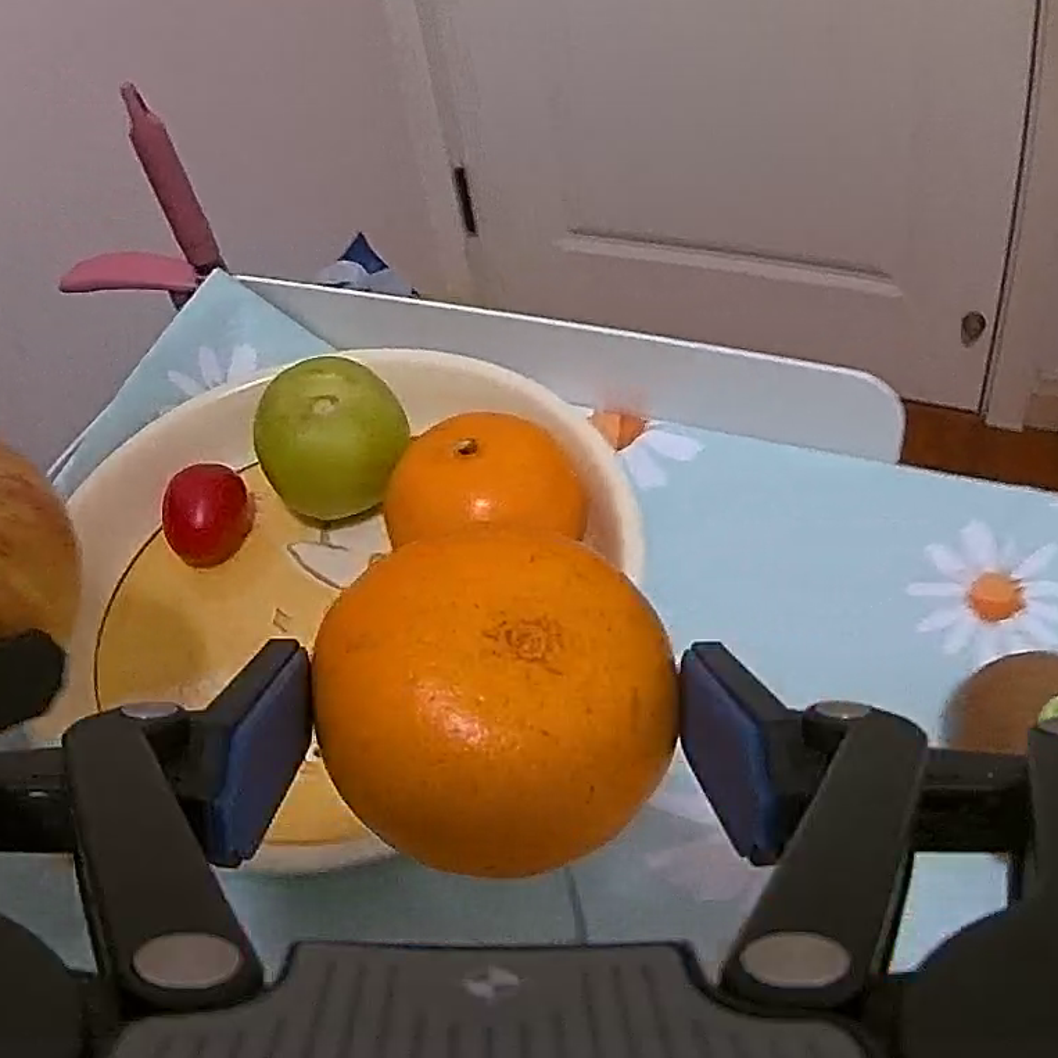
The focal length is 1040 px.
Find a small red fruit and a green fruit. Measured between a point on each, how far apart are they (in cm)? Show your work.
Small red fruit: pixel (207, 515), depth ≈ 34.6 cm
Green fruit: pixel (332, 438), depth ≈ 33.4 cm
Difference across the image ≈ 5.3 cm
Depth difference = 34.6 - 33.4 = 1.2 cm
Straight-line distance = sqrt(difference across the image^2 + depth difference^2) = sqrt(5.3^2 + 1.2^2) = 5.4 cm
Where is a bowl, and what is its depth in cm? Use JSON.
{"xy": [613, 487], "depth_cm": 31.3}
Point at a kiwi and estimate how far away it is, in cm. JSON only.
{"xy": [1022, 702], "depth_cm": 23.6}
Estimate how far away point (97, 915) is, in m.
0.06
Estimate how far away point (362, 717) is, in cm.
12.7
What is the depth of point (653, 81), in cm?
124.8
